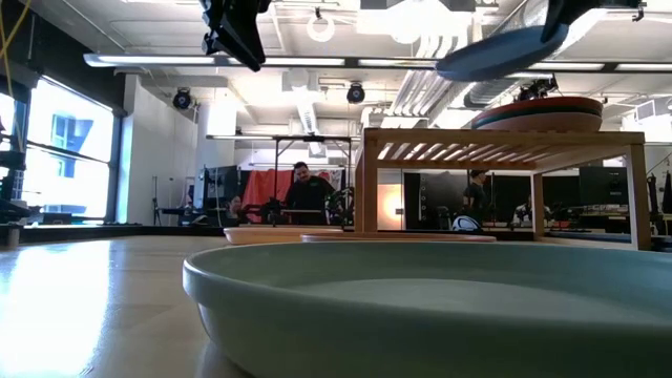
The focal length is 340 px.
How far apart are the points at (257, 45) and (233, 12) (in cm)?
5.3
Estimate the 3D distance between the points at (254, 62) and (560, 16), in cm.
47.2
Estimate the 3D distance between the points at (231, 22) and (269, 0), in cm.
10.6
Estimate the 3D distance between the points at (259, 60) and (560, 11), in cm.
45.6
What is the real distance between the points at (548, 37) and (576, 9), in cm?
4.9
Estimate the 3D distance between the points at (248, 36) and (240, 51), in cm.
3.8
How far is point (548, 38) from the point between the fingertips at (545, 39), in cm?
0.8
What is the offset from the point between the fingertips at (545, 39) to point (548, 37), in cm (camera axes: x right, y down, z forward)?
0.0, 0.1, -0.9
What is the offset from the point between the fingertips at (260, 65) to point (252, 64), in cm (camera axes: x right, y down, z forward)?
-1.4, -0.3, 0.5
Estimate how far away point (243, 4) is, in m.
0.468
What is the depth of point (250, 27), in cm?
49.1
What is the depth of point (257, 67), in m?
0.526
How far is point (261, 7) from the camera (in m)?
0.551
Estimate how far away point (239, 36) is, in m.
0.479
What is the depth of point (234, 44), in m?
0.518
